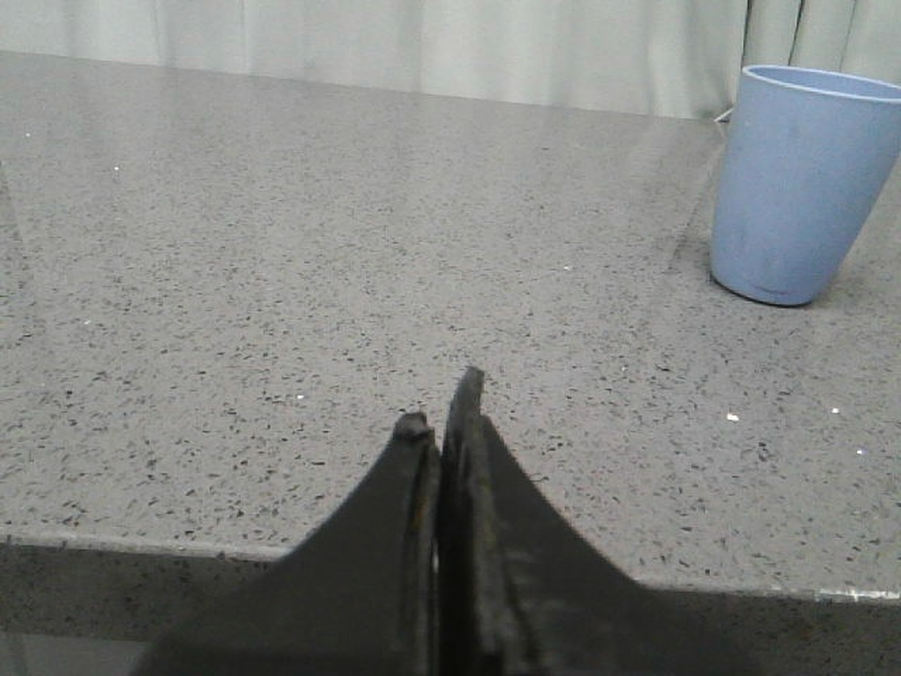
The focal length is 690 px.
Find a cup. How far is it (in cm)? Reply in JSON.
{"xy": [801, 180], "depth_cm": 31.3}
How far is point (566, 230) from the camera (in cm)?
42.3
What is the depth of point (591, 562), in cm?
7.5
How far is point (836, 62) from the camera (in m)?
0.74
